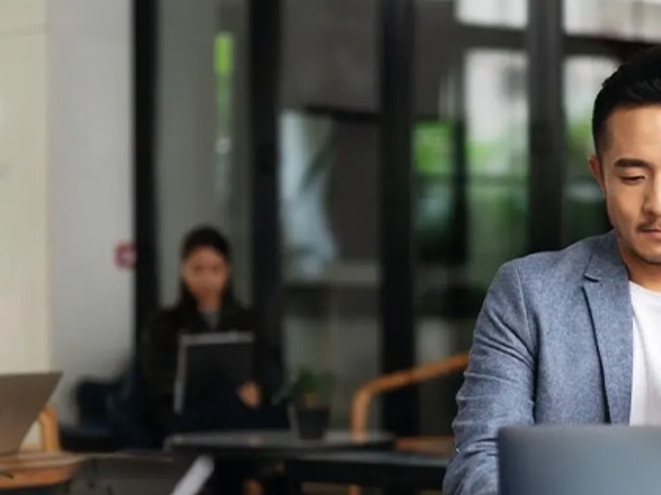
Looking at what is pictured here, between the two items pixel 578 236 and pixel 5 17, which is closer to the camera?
pixel 5 17

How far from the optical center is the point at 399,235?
691 centimetres

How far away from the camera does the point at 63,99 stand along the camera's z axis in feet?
17.7

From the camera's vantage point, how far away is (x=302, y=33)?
7155 mm

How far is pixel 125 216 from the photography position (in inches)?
234

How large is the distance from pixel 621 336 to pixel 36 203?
9.72 ft

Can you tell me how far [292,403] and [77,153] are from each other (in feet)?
3.22

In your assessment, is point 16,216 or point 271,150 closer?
point 16,216

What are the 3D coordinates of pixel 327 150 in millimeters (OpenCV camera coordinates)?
(-12, -370, 7101)

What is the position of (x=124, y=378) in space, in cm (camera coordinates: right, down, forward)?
(-65, 41, 584)

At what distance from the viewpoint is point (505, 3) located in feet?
21.6

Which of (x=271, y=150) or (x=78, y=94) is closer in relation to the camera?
(x=78, y=94)

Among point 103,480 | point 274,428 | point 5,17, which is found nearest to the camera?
point 103,480

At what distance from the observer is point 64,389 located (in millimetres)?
5404

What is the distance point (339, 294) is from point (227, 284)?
0.63 meters

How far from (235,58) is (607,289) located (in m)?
4.80

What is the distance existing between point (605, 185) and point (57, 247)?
3.02 meters

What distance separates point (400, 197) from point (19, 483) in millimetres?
3476

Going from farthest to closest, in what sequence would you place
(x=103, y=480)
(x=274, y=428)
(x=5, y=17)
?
(x=274, y=428), (x=5, y=17), (x=103, y=480)

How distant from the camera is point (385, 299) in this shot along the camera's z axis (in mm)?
6921

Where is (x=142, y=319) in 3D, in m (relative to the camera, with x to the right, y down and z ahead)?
(-0.63, 0.24, 6.24)

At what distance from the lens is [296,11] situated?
7.16 meters

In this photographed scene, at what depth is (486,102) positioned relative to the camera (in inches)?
262
